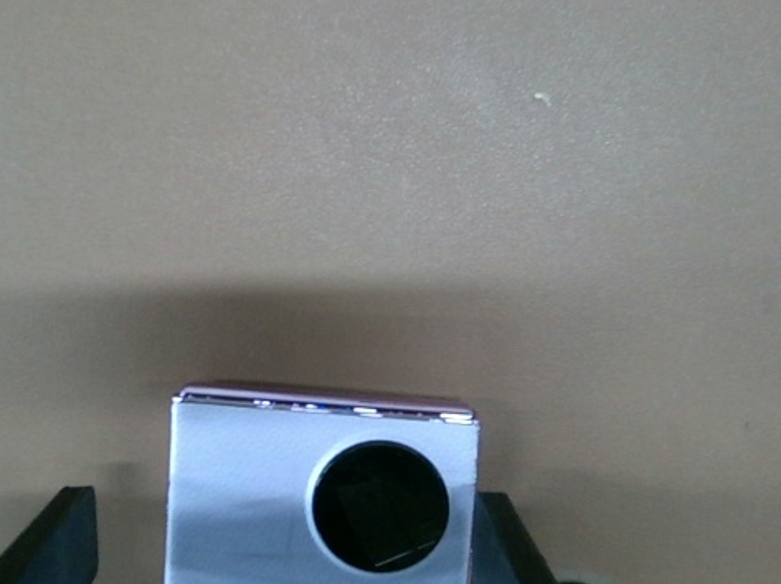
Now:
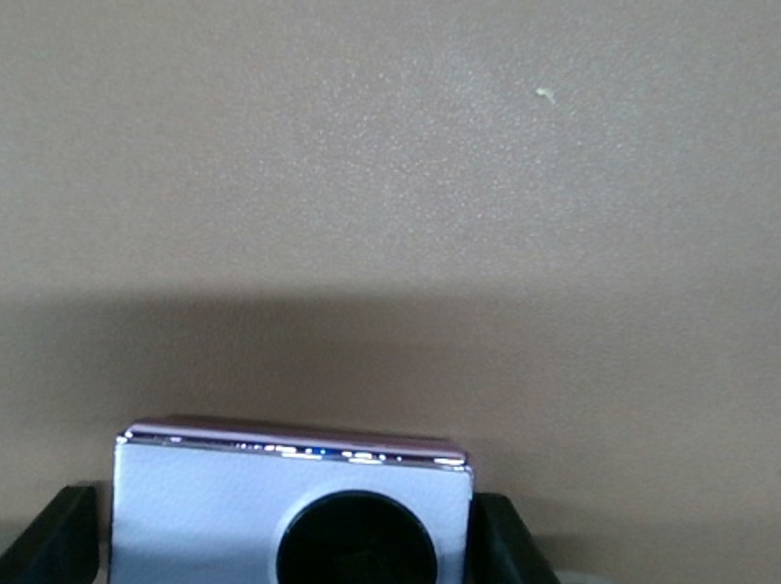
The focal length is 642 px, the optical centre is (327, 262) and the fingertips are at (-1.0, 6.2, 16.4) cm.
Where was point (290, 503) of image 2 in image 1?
[323, 452]
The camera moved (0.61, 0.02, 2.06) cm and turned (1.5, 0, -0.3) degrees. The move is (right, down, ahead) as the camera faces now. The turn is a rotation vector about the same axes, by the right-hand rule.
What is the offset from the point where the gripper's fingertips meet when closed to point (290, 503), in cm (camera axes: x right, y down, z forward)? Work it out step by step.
Match in image 1: (323, 452)
Lens distortion: small
With the camera's turn undone = (323, 452) rotated by (-1.5, 0, 0.3) degrees = (322, 470)
Shift in y = 470 - 503 = -33 px
Pixels from centre = 470 - 262 = 208 px
Depth = (focal length * move down - pixels from centre * move ahead) / shift = (642 * 0.02 - 208 * 2.06) / (-33) = (12.84 - 428.48) / (-33) = -415.64 / (-33) = 12.6 cm
Right of the camera = (x - centre x) * depth / focal length = (290 - 327) * 12.6 / 642 = -0.7 cm
Down from the camera = (y - centre y) * depth / focal length = (503 - 262) * 12.6 / 642 = 4.7 cm
From the fingertips = (right, down, depth) - fingertips = (-0.7, 4.7, 12.6) - (-1.0, 6.2, 16.4) = (0.3, -1.5, -3.8) cm
Between the fingers? maybe
